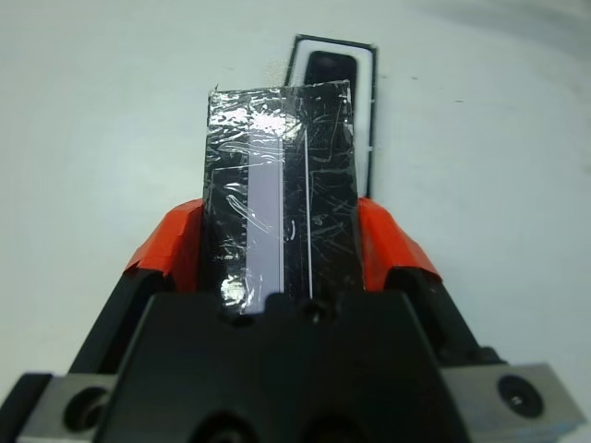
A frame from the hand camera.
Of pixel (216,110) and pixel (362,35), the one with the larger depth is pixel (362,35).
